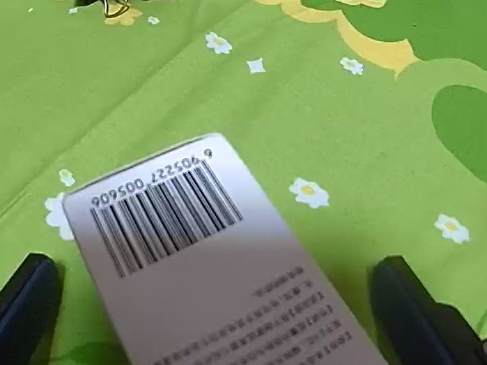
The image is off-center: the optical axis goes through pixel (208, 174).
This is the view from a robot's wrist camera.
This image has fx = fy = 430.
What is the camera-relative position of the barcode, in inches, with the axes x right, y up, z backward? -0.4, -0.6, -3.3
